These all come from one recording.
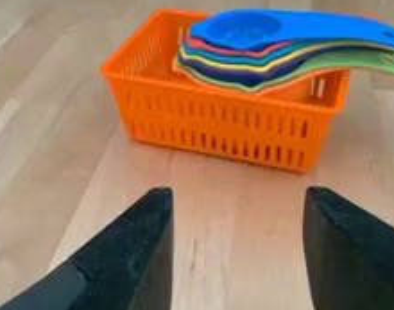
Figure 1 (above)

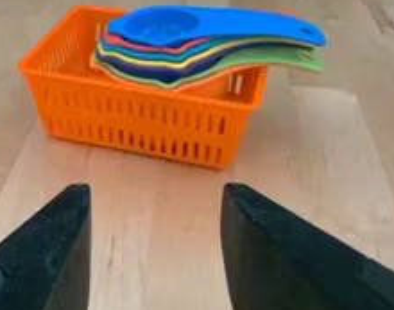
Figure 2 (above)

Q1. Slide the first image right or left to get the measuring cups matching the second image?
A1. Left.

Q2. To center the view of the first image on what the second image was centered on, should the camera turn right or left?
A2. Right.

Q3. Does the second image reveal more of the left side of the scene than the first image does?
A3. No.

